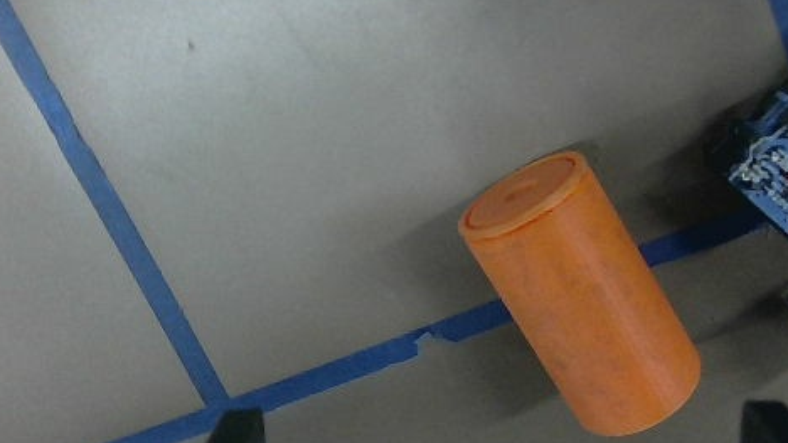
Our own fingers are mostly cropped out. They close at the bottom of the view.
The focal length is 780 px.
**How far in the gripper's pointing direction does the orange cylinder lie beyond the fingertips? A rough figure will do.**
For the fingertips to be even with the orange cylinder, the arm must advance 71 mm.

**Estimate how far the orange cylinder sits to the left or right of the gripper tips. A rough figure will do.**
Compared with the fingertips, the orange cylinder sits off to the side by 21 mm to the right.

